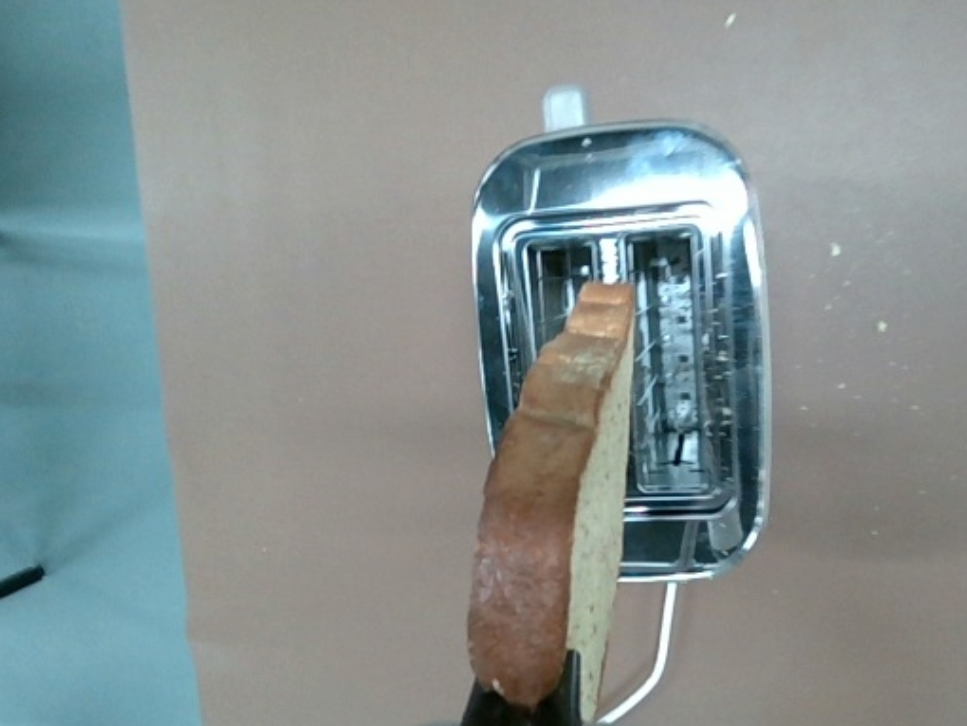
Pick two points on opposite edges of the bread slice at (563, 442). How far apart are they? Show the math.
Actual span ≈ 9.2 cm
Endpoints: (525, 708), (587, 282)
Span in pixels = √((587 − 525)² + (708 − 282)²) = 430 px
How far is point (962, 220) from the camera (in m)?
0.511
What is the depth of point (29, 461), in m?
1.611
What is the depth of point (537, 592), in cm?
12.3
